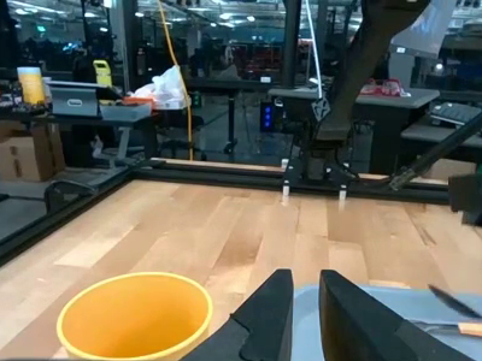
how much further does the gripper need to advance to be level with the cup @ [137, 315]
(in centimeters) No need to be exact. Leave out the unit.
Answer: 11
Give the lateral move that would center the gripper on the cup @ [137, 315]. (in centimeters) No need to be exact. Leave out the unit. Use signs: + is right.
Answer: -9
